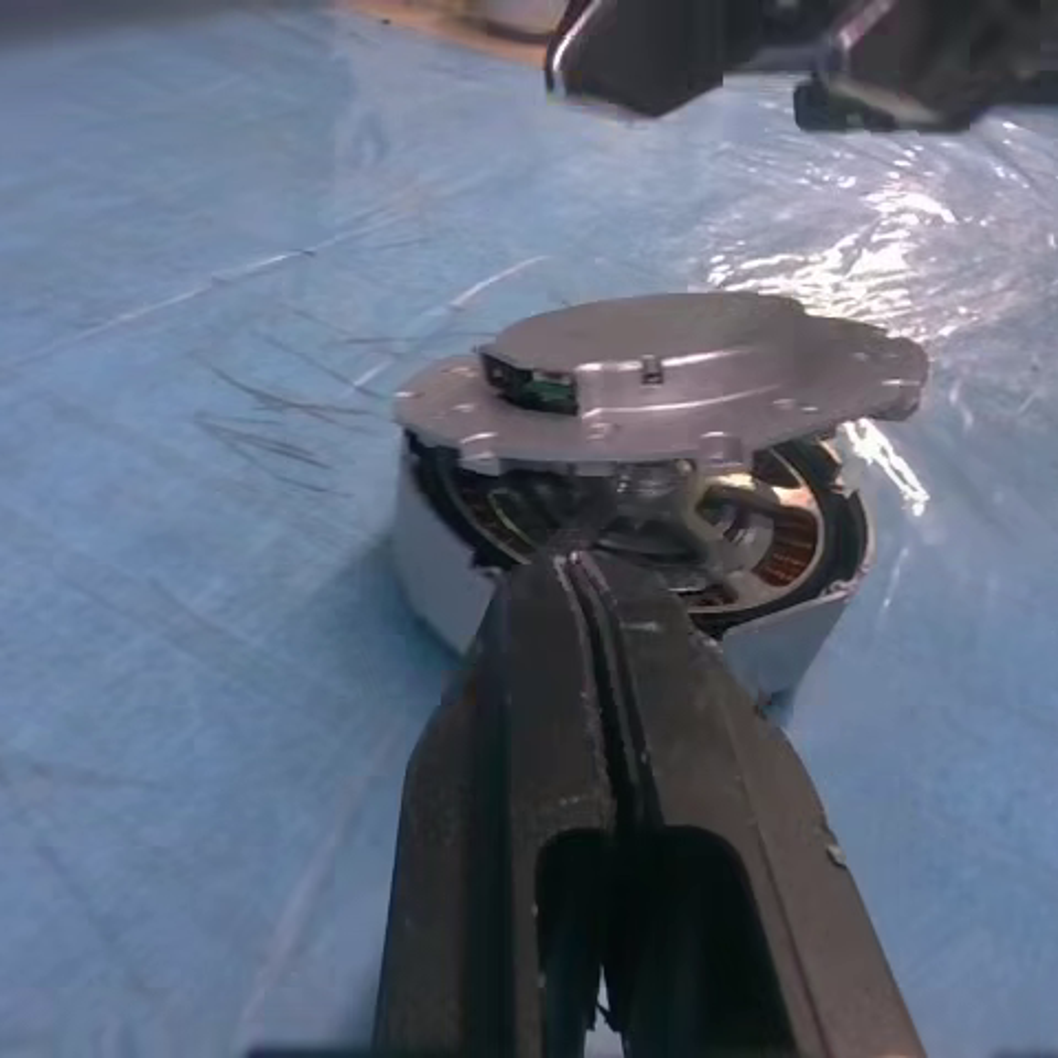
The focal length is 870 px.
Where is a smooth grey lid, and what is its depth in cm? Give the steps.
Pixel: (697, 371)
Edge pixels: (413, 379), (926, 379)
Size in pixels = 926 - 413 = 513 px
Actual size ≈ 9.3 cm
Distance from the camera = focal length * actual size / size in pixels = 870 * 9.3 / 513 = 15.8 cm
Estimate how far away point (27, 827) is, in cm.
13.6
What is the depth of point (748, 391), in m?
0.15
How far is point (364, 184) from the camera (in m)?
0.37
